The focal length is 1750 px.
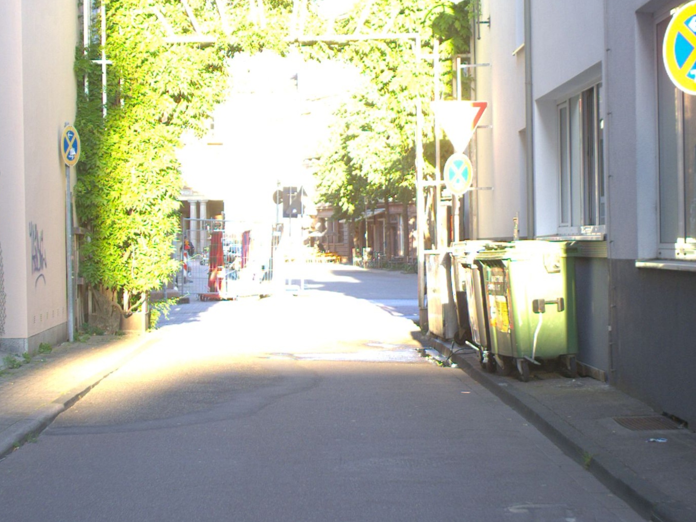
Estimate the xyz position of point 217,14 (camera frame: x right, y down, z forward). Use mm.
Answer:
(-2072, -3885, 27754)

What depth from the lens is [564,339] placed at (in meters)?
16.9

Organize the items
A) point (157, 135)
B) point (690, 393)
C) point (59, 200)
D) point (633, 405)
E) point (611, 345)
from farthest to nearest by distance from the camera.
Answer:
point (157, 135) → point (59, 200) → point (611, 345) → point (633, 405) → point (690, 393)

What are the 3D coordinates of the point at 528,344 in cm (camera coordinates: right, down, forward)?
(176, 81, 1713)

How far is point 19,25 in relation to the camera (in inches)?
836

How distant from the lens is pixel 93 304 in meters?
26.7

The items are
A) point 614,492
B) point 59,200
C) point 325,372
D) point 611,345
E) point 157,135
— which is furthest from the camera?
point 157,135

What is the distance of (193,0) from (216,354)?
750 centimetres

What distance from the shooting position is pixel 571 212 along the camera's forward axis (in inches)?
817

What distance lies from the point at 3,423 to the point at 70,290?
1024cm

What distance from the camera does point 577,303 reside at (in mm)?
16839

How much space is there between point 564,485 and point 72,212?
14661 mm

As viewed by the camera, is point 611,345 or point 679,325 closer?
point 679,325

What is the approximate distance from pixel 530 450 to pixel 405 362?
29.0 ft

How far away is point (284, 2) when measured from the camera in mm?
28179

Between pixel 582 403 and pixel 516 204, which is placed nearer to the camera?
pixel 582 403

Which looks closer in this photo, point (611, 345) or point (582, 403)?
point (582, 403)

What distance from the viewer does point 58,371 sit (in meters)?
19.5

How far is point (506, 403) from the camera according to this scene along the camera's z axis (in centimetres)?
1651

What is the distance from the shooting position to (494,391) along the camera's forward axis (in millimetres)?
17684

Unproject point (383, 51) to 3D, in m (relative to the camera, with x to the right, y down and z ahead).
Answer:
(0.56, -3.29, 27.85)

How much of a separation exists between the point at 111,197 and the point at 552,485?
16771mm

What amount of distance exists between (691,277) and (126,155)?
15586 mm
